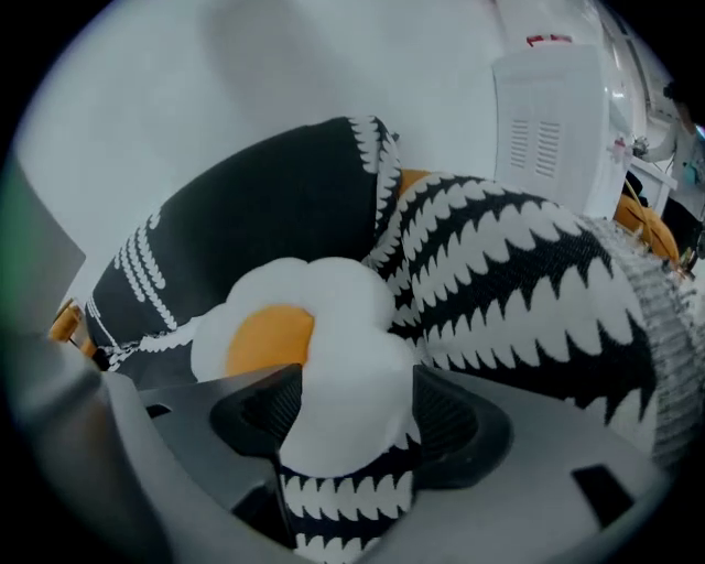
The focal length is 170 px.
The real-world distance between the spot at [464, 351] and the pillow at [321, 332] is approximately 13.7 centimeters.
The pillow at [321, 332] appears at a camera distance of 17.0 centimeters.
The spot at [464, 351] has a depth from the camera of 12.1 centimeters.
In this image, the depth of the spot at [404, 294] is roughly 25.4 centimeters.
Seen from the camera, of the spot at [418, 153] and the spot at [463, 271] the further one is the spot at [418, 153].
